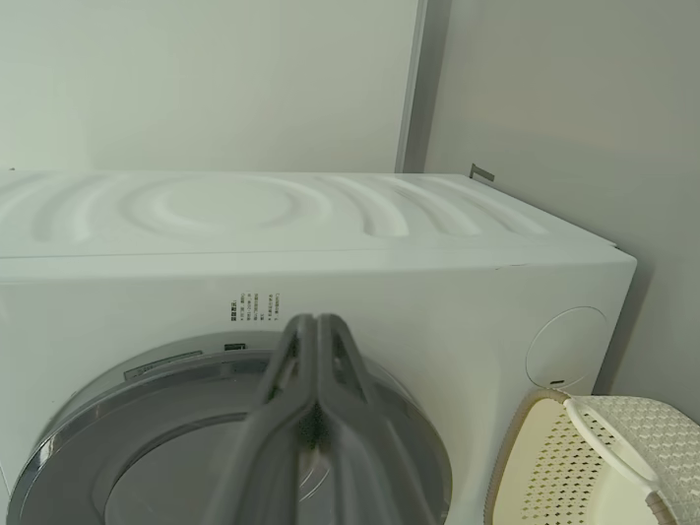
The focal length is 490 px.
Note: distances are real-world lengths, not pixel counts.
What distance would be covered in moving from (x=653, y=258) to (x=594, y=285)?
0.343 feet

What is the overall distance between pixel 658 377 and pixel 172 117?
2.699ft

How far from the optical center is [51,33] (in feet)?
2.538

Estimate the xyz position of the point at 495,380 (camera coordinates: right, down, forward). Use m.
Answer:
(0.145, 0.119, 0.489)

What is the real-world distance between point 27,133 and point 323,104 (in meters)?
0.527

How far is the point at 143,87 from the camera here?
0.841m

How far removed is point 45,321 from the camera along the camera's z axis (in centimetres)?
36.6

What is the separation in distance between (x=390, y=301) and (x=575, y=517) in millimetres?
349

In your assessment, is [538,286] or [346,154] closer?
[538,286]

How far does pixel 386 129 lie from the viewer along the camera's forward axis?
96.8 cm

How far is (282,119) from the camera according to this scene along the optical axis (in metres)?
0.918

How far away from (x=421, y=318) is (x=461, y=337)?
0.048 metres

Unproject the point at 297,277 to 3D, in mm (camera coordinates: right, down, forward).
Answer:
(-45, 12, 402)

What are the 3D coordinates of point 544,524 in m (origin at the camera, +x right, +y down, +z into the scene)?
(0.222, 0.298, 0.536)

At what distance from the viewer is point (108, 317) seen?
38.1 centimetres

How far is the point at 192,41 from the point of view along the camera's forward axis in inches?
33.29

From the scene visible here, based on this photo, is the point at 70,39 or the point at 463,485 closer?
the point at 463,485

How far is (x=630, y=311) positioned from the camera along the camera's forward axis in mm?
559

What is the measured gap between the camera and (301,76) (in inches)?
35.59

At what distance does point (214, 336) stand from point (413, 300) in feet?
0.588

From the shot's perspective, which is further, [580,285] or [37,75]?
[37,75]
